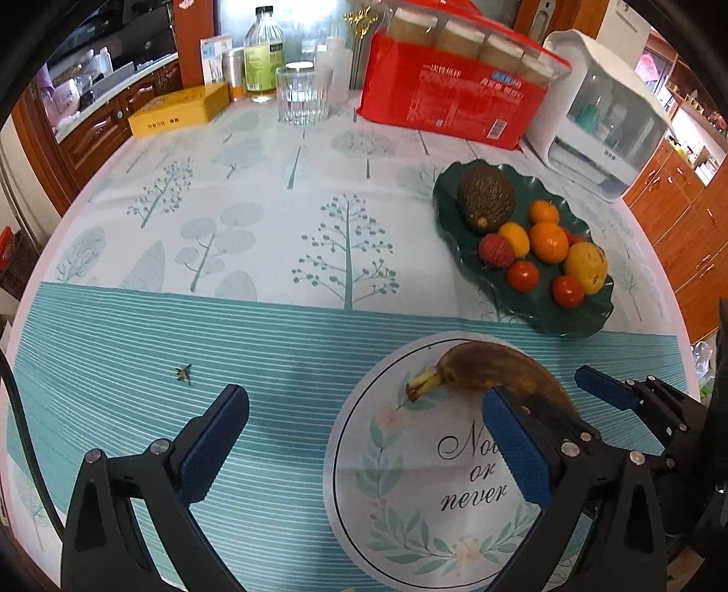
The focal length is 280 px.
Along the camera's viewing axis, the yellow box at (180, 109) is 30 centimeters out.
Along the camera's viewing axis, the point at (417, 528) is 14 centimeters out.
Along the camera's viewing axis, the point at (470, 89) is 28 centimeters out.
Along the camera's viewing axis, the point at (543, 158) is 38 centimeters out.
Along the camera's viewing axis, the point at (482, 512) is 14 centimeters out.
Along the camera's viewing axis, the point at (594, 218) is 34 centimeters out.
